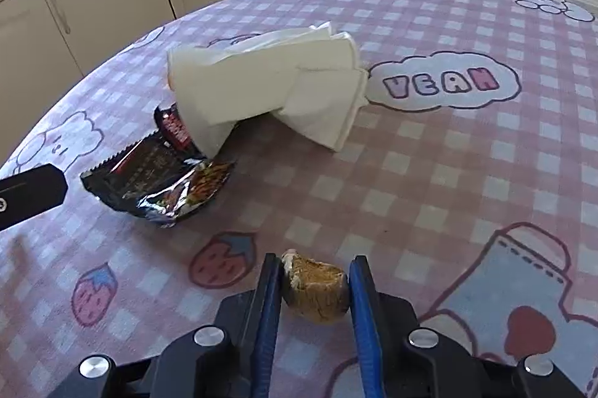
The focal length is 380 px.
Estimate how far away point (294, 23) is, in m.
0.287
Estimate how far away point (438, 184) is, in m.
0.163
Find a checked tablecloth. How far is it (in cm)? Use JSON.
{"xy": [530, 201], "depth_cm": 14.7}
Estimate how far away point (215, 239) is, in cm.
16.2
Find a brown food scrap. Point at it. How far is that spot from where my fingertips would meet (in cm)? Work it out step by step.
Where the fingertips would meet: pixel (313, 276), depth ~ 12.9 cm
Brown food scrap: pixel (315, 286), depth ~ 10.9 cm
Forward = object depth - fingertip depth = 10.9 - 12.9 = -2.0 cm
Right of the fingertips ~ 0.0 cm
Down from the fingertips ~ -0.2 cm
Total distance = sqrt(forward**2 + right**2 + down**2) = sqrt((-2.0)**2 + 0.0**2 + (-0.2)**2) = 2.0 cm
